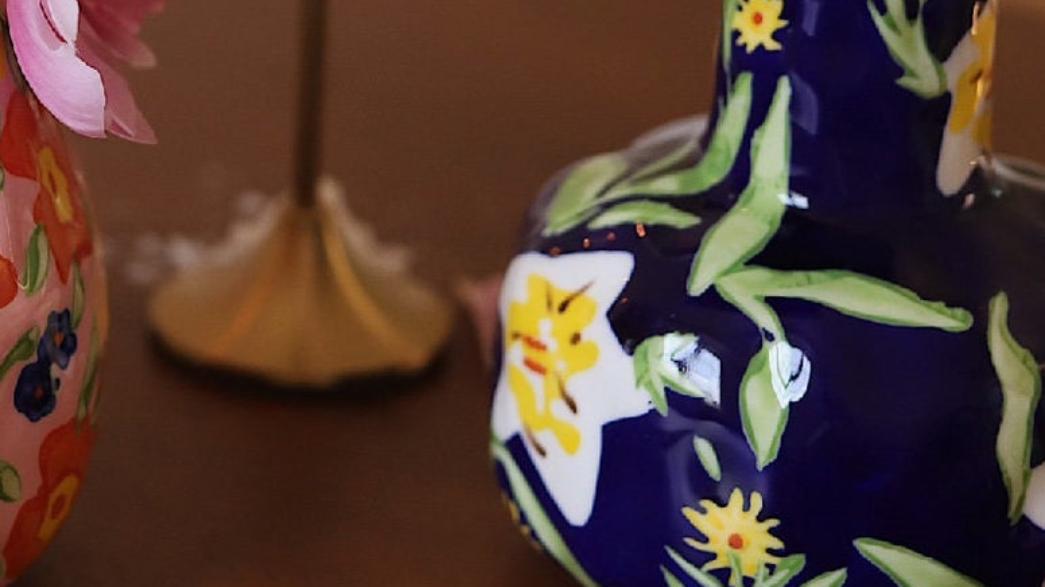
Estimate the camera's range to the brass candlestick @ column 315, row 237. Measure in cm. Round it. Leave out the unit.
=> 89
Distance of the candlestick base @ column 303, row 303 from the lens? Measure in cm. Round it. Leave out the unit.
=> 88
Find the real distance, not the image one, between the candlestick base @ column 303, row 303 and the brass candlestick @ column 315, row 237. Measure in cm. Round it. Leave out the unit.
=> 2
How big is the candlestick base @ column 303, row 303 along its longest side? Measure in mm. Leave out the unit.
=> 62
